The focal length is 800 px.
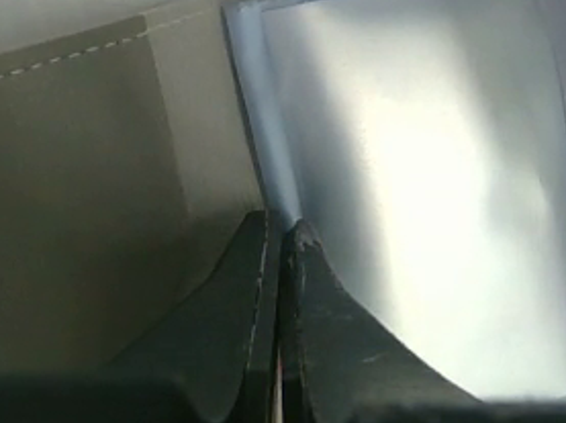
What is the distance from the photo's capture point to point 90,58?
0.439 feet

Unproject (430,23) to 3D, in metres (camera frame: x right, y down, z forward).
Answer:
(0.027, -0.035, 0.147)

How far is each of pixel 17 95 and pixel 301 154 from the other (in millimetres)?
51

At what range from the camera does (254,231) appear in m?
0.135

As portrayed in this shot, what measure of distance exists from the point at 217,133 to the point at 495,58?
2.19 inches

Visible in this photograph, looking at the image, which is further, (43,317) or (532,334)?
(532,334)

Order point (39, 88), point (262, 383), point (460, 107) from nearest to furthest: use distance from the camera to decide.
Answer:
point (262, 383) → point (39, 88) → point (460, 107)

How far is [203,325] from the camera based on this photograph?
94mm

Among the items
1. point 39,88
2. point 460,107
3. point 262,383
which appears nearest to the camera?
point 262,383

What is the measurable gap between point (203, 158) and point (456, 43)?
53mm

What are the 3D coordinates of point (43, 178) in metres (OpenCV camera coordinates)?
(-0.041, -0.006, 0.135)

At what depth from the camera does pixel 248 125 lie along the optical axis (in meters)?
0.145

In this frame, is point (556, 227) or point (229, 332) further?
point (556, 227)

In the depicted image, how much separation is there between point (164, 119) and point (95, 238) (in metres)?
0.024

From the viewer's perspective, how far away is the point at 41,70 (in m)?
0.132

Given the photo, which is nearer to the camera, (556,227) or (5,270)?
(5,270)

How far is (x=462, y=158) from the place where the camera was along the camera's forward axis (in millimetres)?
156

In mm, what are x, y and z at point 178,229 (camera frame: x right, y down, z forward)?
(-19, 3, 145)

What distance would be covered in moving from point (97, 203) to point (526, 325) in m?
0.092

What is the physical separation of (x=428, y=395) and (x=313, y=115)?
7.8cm

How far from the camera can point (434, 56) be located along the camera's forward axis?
0.488 feet

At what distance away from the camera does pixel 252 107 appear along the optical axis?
142 millimetres

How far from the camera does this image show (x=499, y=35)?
15.1cm
